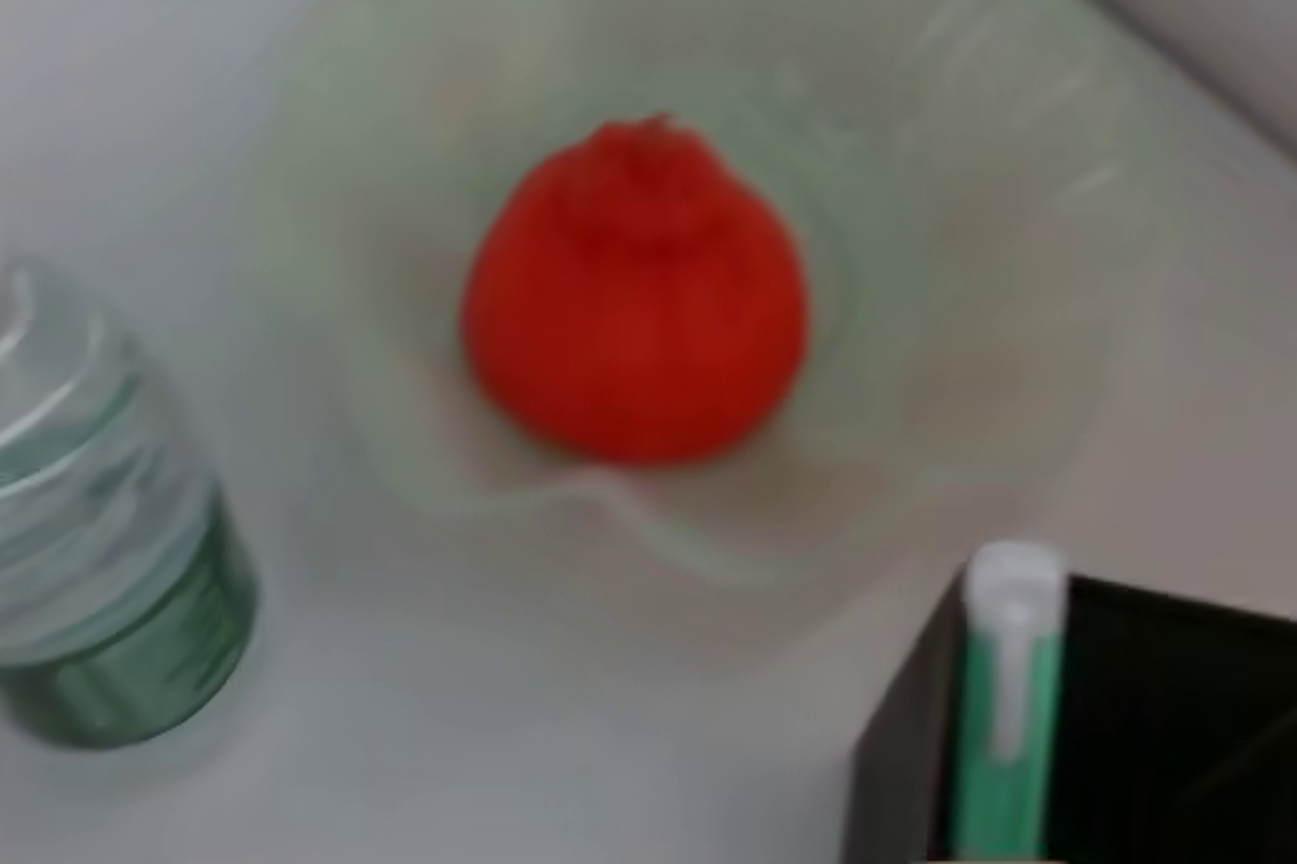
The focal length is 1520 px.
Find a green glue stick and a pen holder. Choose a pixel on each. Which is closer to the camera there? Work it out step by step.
Green glue stick: at (1016, 583), depth ≈ 25.1 cm
Pen holder: at (1222, 767), depth ≈ 30.0 cm
Depths: 25.1 < 30.0
Closer to the camera: green glue stick
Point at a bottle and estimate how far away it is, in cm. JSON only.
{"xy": [13, 482], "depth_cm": 24.0}
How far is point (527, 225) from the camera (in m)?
0.359
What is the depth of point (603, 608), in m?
0.365
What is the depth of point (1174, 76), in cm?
45.6
